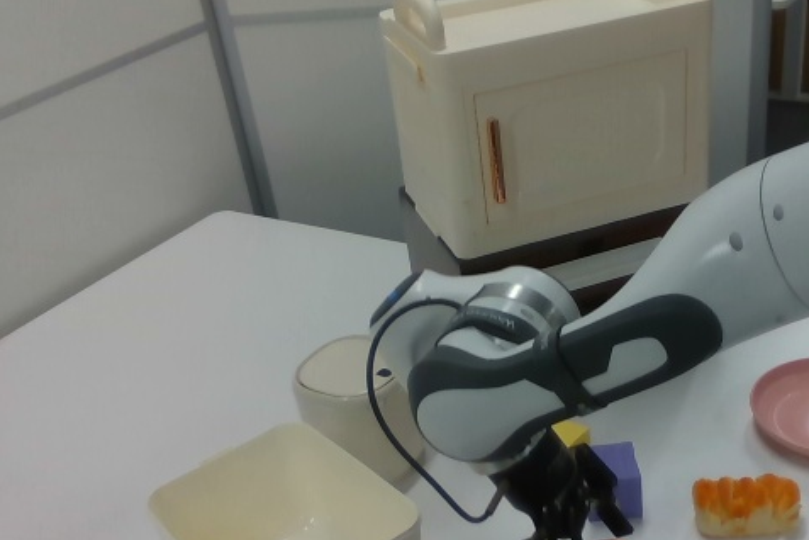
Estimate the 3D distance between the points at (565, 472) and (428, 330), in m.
0.19
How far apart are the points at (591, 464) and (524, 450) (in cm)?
12.8
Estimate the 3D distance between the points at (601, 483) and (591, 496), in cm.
5.1
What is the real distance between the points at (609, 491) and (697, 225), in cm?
40.1
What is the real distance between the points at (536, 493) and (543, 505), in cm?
1.3
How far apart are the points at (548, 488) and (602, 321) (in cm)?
27.1
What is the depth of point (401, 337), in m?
0.86
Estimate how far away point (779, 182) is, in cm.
64.9
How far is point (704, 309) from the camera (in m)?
0.67
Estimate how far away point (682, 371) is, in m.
0.69
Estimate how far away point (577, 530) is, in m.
0.95
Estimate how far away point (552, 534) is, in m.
0.95
